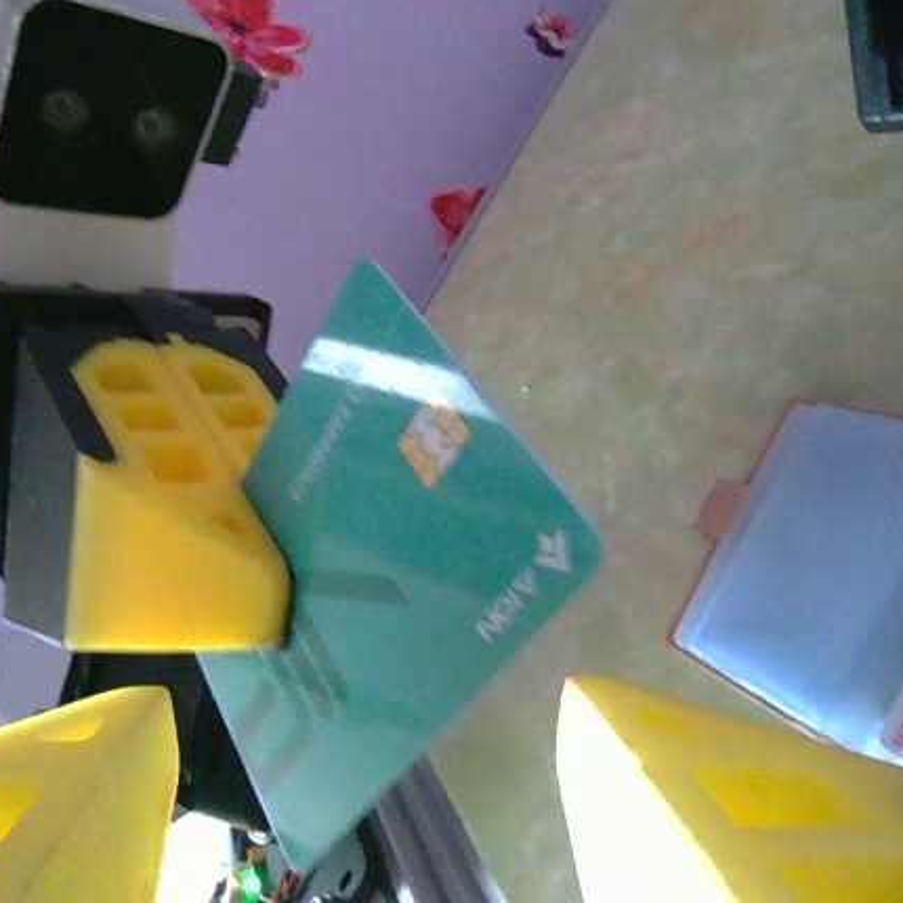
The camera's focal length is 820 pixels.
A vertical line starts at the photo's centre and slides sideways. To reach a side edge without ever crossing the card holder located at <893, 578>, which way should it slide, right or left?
left

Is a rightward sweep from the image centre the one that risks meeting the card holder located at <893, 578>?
yes

